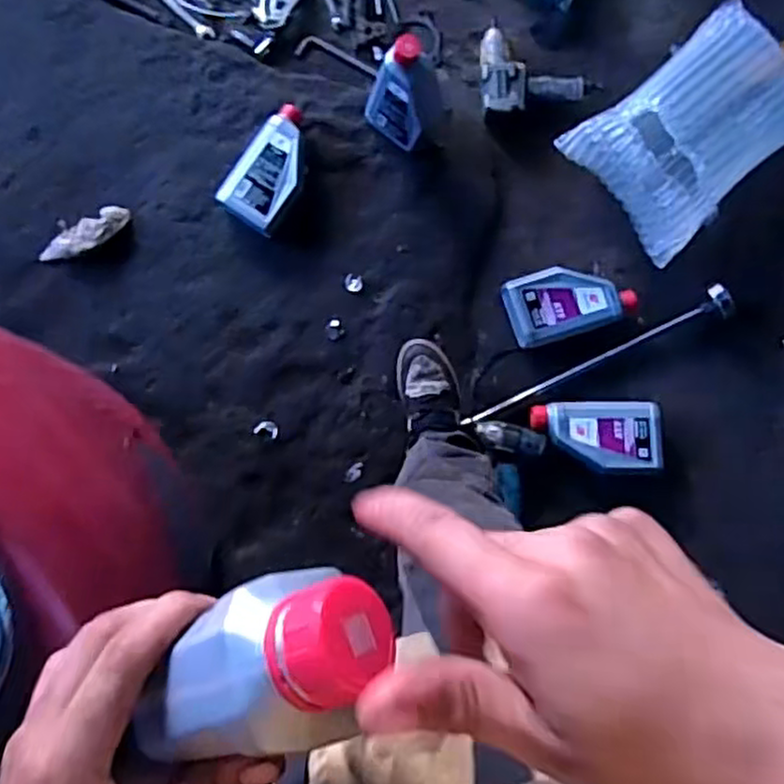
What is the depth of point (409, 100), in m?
1.22
